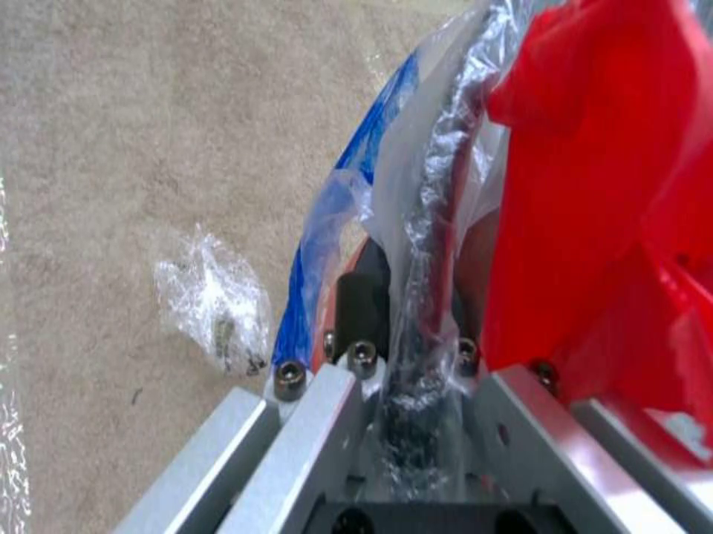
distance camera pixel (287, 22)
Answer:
about 62.6 cm
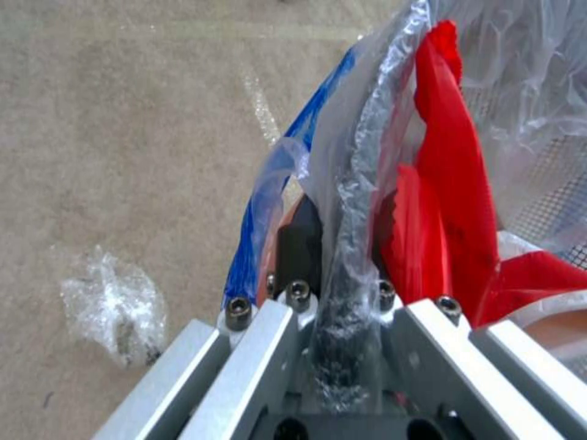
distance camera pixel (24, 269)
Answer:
about 39.5 cm
